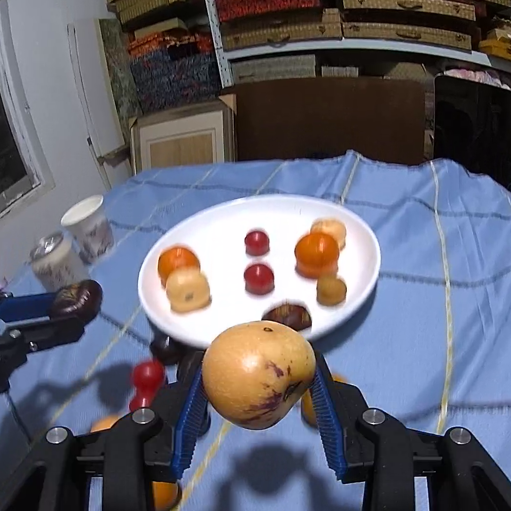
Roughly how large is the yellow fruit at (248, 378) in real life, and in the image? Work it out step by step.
Physical size: about 3.9 cm
Edge pixels: (217, 411), (294, 330)
Size in pixels = sqrt((294 - 217)^2 + (411 - 330)^2) = 112 px
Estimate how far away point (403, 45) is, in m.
0.78
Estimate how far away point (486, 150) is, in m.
0.81
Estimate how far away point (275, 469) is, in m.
0.18
